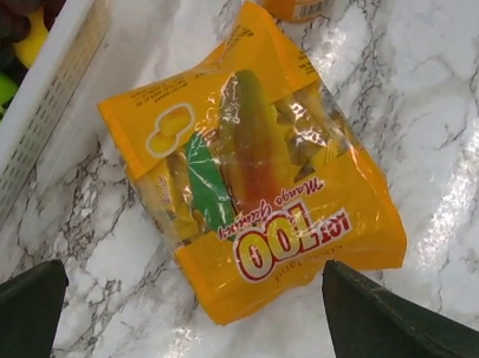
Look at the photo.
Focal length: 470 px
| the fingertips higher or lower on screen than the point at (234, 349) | higher |
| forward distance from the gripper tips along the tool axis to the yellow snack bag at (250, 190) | 3.7 in |
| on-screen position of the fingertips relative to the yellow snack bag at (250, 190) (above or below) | below |
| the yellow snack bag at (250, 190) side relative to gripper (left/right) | right |
